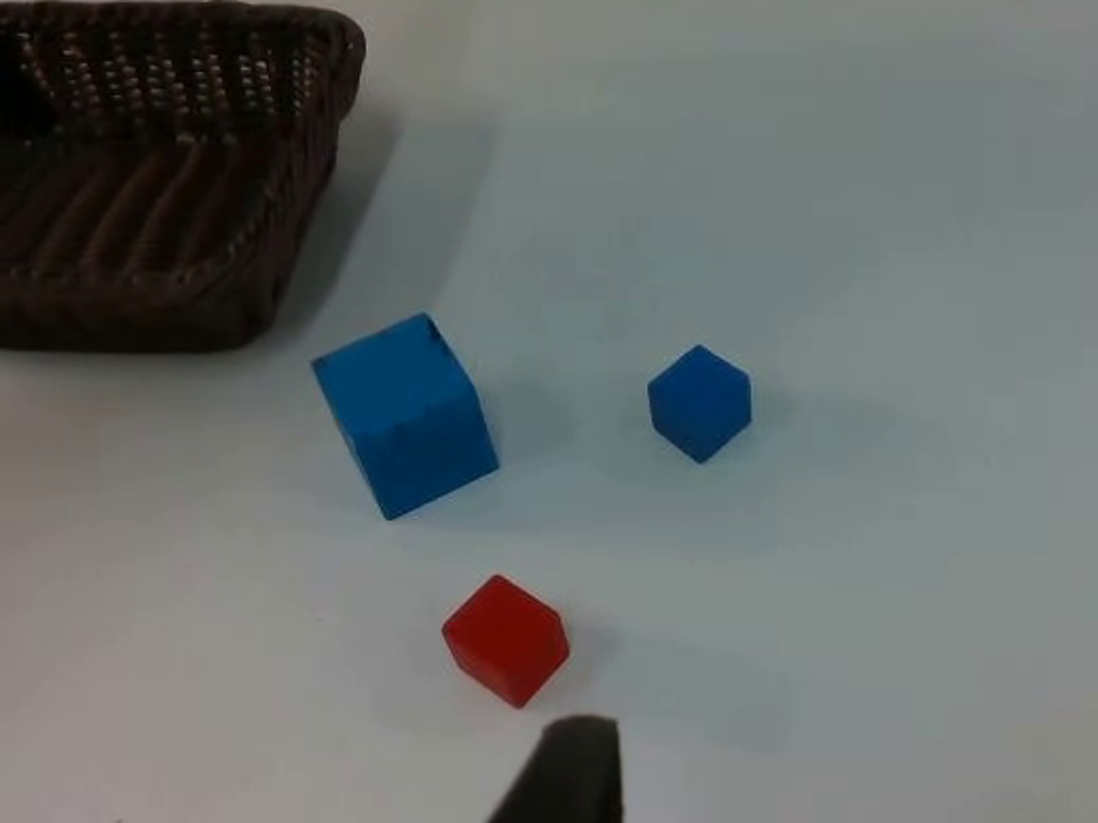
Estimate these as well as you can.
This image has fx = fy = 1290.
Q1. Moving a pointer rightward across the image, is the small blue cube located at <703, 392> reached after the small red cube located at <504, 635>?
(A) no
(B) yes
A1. B

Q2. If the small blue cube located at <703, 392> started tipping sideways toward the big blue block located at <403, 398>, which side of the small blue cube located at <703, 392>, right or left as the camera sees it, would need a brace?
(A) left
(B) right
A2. A

